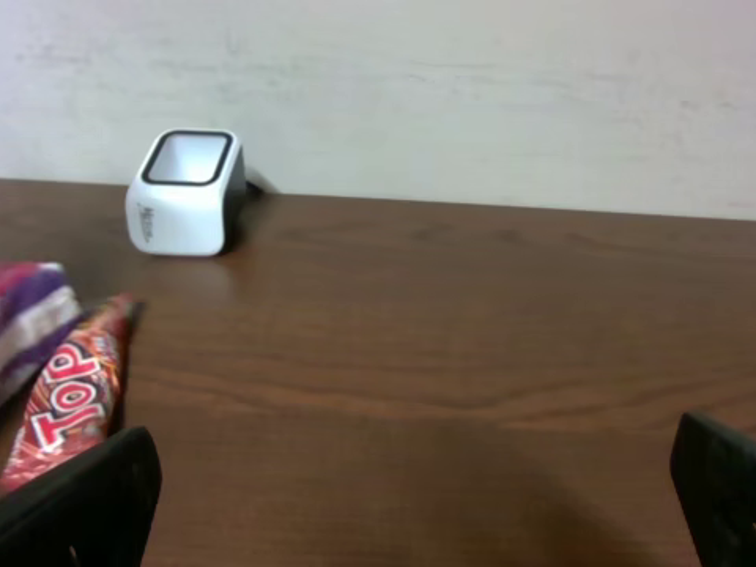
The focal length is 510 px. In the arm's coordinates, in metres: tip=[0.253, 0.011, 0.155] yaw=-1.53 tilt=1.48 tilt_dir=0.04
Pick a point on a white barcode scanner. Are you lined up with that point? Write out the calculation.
White barcode scanner: pixel (186, 188)
Spot straight below the gripper: below the picture
Offset right in the picture: about -0.196 m
Offset up in the picture: about 0.371 m
Picture right, in the arm's axes = (cos(yaw), sin(yaw)) = (cos(-1.53), sin(-1.53)) = (0.041, -0.999)
Picture up, in the arm's axes = (-sin(yaw), cos(yaw)) = (0.999, 0.041)
Move = offset right * picture right + offset up * picture up = -0.196 * (0.041, -0.999) + 0.371 * (0.999, 0.041) = (0.363, 0.211) m
Goal = tip + move = (0.253, 0.011) + (0.363, 0.211) = (0.616, 0.222) m
Distance to move = sqrt(0.363^2 + 0.211^2) = 0.420 m
Lined up (within 0.02 m)? 0.420 >= 0.02, so no
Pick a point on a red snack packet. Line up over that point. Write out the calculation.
Red snack packet: pixel (79, 386)
Spot straight below the gripper: below the picture
Offset right in the picture: about -0.192 m
Offset up in the picture: about 0.166 m
Picture right, in the arm's axes = (cos(yaw), sin(yaw)) = (cos(-1.53), sin(-1.53)) = (0.041, -0.999)
Picture up, in the arm's axes = (-sin(yaw), cos(yaw)) = (0.999, 0.041)
Move = offset right * picture right + offset up * picture up = -0.192 * (0.041, -0.999) + 0.166 * (0.999, 0.041) = (0.158, 0.199) m
Goal = tip + move = (0.253, 0.011) + (0.158, 0.199) = (0.411, 0.210) m
Distance to move = sqrt(0.158^2 + 0.199^2) = 0.254 m
Lined up already (within 0.02 m)? 0.254 >= 0.02, so no
